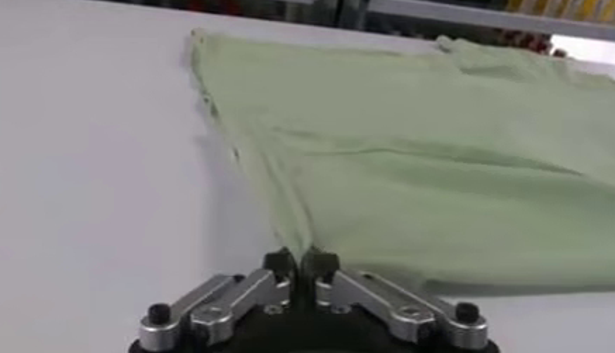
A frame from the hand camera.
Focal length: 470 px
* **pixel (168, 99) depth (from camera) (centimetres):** 34
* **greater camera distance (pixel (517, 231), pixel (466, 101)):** pixel (466, 101)
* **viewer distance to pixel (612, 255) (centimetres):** 30
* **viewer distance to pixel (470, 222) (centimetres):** 29
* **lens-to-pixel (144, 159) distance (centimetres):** 28
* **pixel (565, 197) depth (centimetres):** 34
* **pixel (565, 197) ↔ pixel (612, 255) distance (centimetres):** 5
